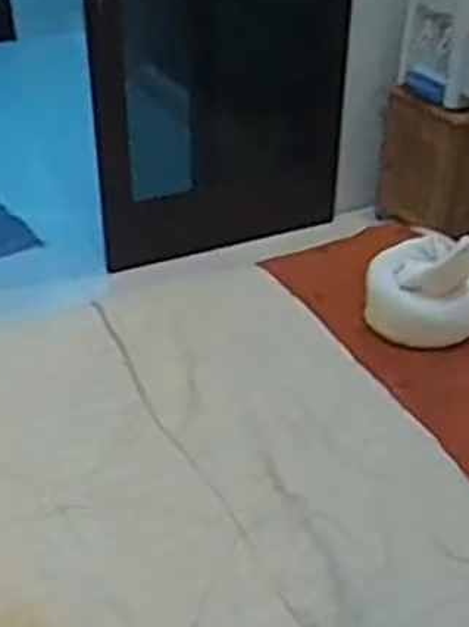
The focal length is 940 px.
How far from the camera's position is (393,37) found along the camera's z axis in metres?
2.759

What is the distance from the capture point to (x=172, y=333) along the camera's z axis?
149.4 centimetres

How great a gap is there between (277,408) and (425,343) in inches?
12.25

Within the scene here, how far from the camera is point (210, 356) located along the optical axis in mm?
1454

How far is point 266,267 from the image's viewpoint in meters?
1.747

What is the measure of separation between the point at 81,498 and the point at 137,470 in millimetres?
97

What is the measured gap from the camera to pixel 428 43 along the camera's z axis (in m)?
2.694

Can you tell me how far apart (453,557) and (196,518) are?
1.120 ft

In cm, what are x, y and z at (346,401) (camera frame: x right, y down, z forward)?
(16.6, 13.1, 139.0)

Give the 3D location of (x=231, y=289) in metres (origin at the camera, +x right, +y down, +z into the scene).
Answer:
(-0.005, -0.038, 1.607)

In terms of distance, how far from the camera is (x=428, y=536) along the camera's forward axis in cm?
115.6

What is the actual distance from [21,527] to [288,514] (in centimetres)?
34.7

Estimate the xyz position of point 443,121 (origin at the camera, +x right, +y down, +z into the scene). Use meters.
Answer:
(0.596, -0.538, 2.789)

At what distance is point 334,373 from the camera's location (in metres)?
1.440

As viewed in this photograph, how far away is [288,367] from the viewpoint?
56.11 inches

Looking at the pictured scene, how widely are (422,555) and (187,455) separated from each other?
14.02 inches

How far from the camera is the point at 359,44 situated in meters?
2.802
